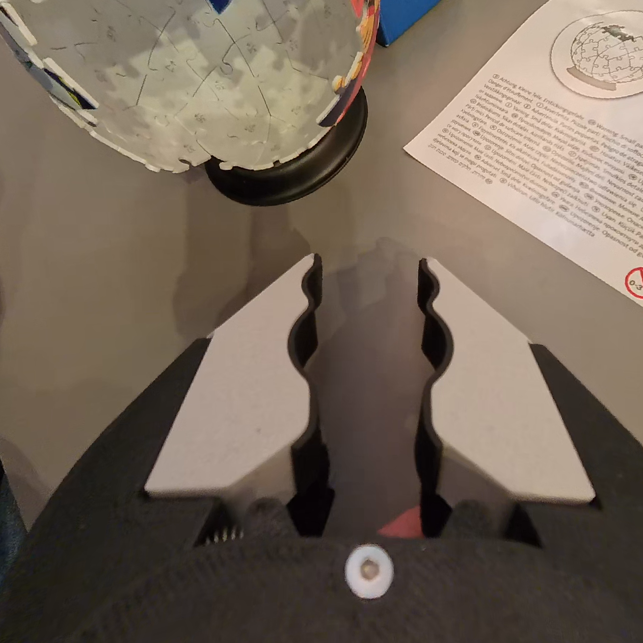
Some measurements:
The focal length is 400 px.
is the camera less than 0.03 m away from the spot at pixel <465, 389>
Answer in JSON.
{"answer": false}
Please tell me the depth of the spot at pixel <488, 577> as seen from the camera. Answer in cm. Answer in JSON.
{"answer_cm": 4.9}
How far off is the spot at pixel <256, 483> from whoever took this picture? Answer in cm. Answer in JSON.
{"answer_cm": 6.8}
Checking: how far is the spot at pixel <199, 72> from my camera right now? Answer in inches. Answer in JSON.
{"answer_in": 4.3}
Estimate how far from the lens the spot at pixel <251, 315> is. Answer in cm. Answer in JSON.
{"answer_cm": 10.4}
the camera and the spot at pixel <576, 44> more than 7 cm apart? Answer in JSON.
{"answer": true}
